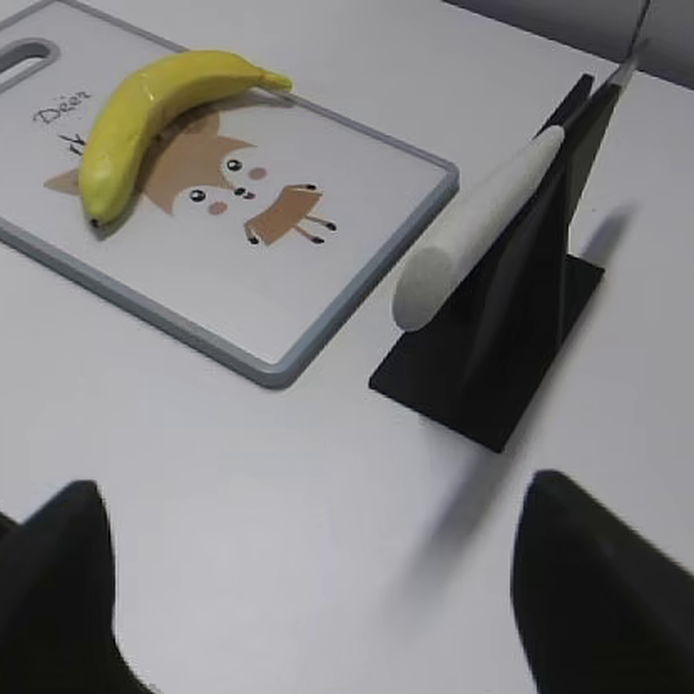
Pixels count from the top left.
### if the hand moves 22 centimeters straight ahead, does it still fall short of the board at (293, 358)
Yes.

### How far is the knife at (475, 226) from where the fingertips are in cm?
20.4 centimeters.

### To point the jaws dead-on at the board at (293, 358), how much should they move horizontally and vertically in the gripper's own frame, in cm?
0.9 centimeters left, 10.0 centimeters down.

